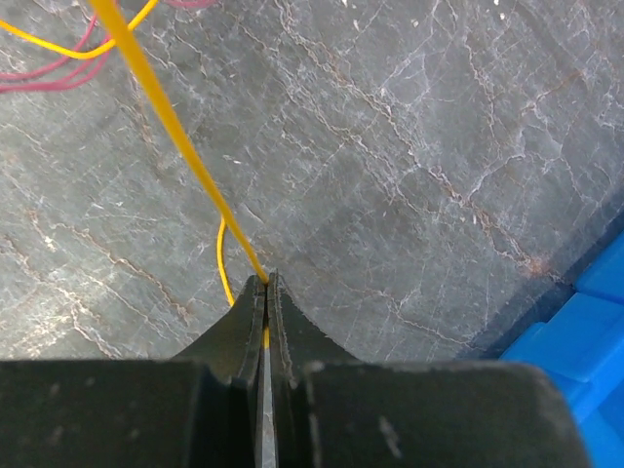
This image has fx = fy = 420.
From where the picture was taken, the point at (613, 298) is about eight inches away.
For the point at (567, 341) versus the point at (4, 199), the deeper object is the point at (567, 341).
The 3D distance between the point at (77, 123) and the point at (613, 298) comes to ten inches.
